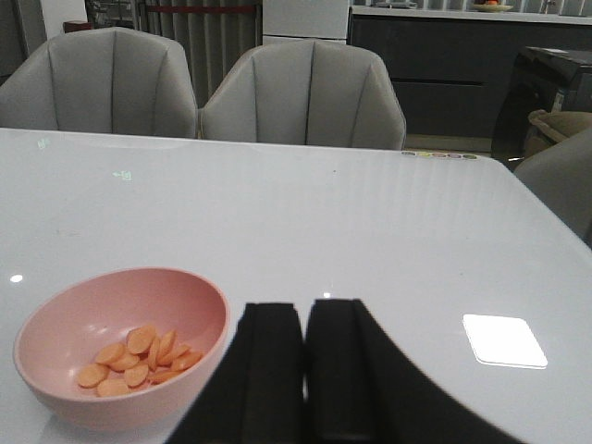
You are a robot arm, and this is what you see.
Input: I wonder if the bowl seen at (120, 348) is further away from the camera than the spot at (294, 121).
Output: no
